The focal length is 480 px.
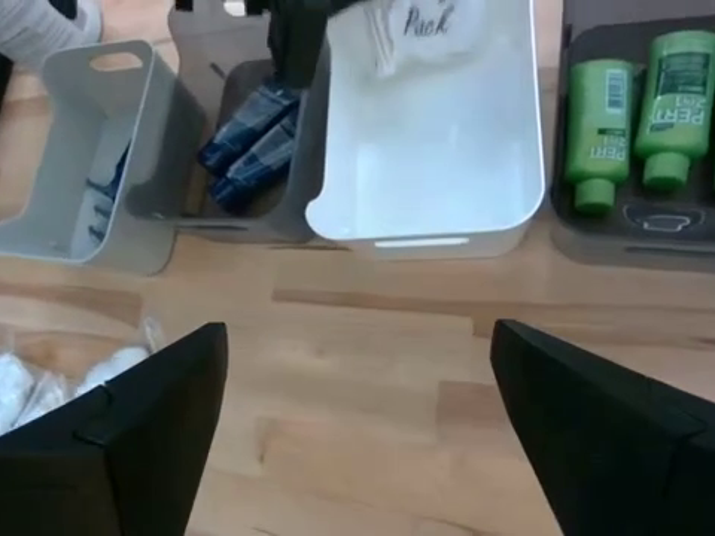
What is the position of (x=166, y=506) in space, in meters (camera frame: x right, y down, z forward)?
(-0.030, 0.037, 0.073)

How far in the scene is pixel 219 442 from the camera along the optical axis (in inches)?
14.64

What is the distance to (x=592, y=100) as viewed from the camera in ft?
1.045

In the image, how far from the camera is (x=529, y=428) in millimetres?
95

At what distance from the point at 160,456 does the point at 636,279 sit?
31.9cm

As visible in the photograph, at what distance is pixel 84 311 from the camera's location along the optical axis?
444 mm

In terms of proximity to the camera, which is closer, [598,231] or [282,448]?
[598,231]

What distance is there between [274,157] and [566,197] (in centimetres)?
22.2

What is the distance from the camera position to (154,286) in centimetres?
42.6

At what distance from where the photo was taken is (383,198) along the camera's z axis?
1.239 ft

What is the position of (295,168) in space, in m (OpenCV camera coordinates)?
(-0.040, -0.064, 0.311)

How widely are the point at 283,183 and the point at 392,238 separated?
15.2 cm

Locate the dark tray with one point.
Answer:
[663, 231]

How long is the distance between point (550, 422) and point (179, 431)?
2.51 inches

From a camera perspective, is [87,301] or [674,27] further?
[87,301]

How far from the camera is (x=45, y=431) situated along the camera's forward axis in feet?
0.192

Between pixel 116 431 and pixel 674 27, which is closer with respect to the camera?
pixel 116 431

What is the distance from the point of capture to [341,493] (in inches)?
13.23
